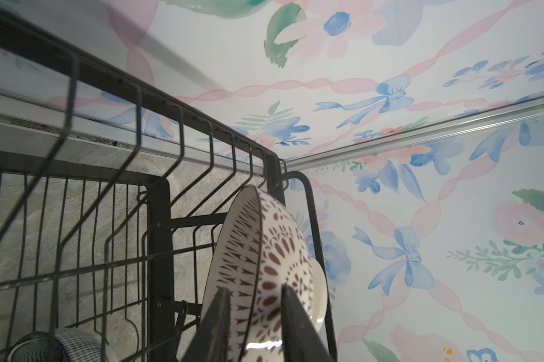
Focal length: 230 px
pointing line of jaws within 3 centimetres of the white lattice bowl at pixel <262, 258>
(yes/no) yes
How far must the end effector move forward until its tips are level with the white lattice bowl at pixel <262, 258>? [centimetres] 0.6 centimetres
